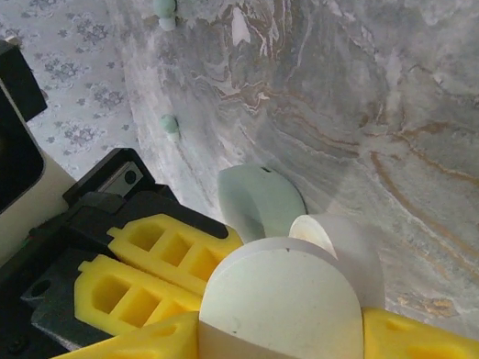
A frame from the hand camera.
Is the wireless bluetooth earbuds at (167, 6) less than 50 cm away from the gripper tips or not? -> yes
